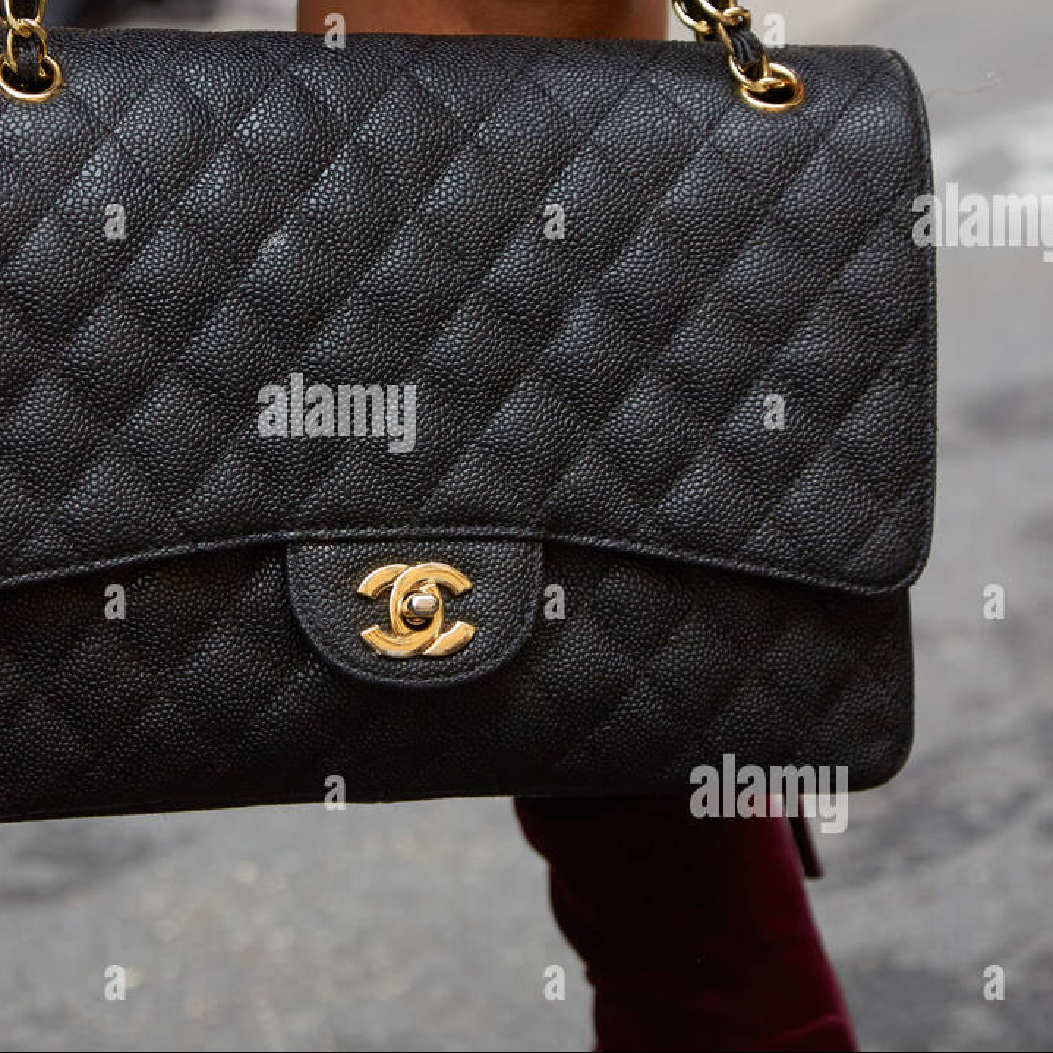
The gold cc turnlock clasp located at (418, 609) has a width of 0.034m.
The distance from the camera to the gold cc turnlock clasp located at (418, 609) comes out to 1.005m.
